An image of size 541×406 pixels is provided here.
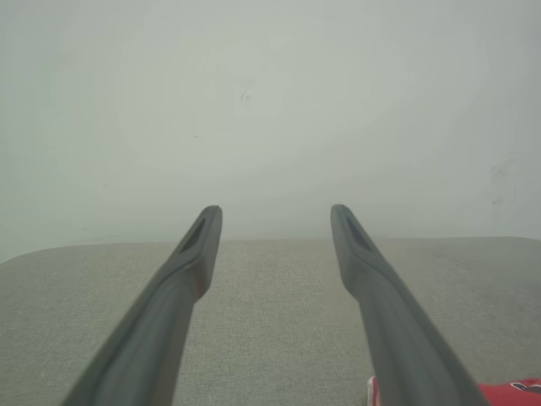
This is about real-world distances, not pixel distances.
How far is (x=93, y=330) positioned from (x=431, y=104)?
77.6cm

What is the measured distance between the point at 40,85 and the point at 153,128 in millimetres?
232

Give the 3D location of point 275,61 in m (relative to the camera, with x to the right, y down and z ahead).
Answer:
(0.012, -0.305, 0.582)

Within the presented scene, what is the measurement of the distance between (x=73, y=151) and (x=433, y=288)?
74.6 centimetres

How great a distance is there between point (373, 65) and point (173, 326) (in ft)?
2.242

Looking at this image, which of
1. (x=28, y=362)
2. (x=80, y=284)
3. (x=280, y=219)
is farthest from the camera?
(x=280, y=219)

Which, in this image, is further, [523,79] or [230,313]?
[523,79]

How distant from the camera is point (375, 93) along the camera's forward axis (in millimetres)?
624

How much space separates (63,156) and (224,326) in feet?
1.845

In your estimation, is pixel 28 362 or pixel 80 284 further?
pixel 80 284

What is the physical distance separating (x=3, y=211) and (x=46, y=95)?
1.019 ft

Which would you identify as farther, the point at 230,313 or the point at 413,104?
the point at 413,104

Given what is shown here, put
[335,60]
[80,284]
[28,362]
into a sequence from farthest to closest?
[335,60] → [80,284] → [28,362]

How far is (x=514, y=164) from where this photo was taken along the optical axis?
2.393 ft

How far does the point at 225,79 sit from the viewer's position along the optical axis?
58.8 centimetres

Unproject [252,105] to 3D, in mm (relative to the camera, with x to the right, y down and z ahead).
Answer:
(-38, -219, 611)

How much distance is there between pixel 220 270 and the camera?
16.56 inches

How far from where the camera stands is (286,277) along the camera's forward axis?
40.4 cm

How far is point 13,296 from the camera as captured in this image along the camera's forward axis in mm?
360

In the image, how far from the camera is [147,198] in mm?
676

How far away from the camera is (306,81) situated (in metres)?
0.601

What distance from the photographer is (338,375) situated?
264 millimetres

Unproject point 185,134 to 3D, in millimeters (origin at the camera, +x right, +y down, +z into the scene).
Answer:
(-188, -154, 624)
